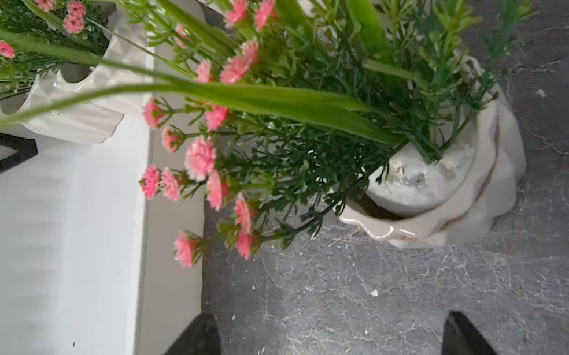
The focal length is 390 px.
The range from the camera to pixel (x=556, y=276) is eighteen centimetres.
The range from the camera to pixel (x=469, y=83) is thirteen centimetres.
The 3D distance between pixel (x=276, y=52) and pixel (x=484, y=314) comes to seventeen centimetres.
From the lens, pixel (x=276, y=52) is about eleven centimetres away.
